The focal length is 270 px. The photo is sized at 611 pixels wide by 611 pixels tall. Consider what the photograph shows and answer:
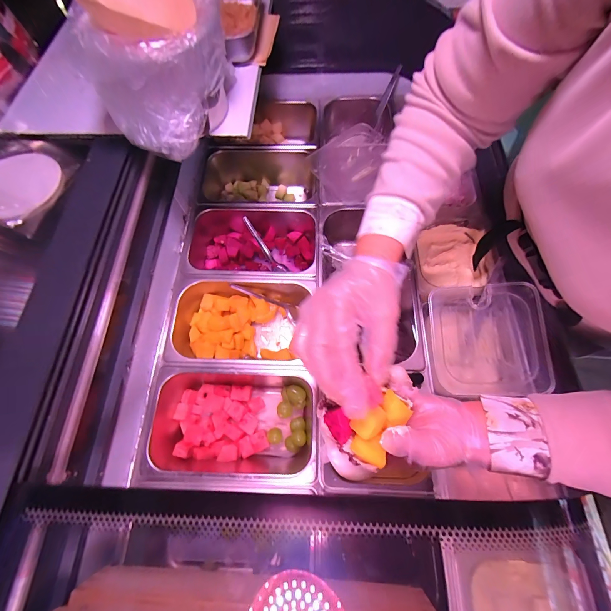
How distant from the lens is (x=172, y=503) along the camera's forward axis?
25.5cm

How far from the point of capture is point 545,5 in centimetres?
18.5

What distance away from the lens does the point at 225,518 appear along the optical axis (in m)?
0.248

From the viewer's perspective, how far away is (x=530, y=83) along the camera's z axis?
0.236 meters

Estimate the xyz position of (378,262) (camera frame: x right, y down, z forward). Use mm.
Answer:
(74, -43, 273)

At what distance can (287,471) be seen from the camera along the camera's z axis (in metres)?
0.452

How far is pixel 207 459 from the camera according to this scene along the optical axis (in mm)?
447

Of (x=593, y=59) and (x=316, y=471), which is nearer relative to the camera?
(x=593, y=59)

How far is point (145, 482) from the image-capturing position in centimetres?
38.9

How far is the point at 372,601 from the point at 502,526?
18.5cm

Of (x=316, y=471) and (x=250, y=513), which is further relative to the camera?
(x=316, y=471)

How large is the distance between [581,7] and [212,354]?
0.556 metres

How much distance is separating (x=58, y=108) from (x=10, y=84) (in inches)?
2.53

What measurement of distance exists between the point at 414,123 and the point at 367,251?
15.6 centimetres

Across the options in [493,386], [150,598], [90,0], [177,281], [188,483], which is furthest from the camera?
[177,281]

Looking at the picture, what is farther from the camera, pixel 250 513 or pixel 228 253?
pixel 228 253

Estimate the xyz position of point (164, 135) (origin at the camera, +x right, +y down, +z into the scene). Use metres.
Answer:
(-0.176, -0.213, 0.339)

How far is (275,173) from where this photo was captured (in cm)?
68.9

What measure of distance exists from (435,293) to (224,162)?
1.778 feet

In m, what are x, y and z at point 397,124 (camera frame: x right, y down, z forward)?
(0.107, -0.209, 0.314)

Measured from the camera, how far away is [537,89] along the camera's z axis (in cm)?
24.9

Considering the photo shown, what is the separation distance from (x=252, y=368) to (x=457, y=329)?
367 mm

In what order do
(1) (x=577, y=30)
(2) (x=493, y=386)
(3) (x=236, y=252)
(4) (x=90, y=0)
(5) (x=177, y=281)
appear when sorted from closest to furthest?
(1) (x=577, y=30), (4) (x=90, y=0), (2) (x=493, y=386), (5) (x=177, y=281), (3) (x=236, y=252)
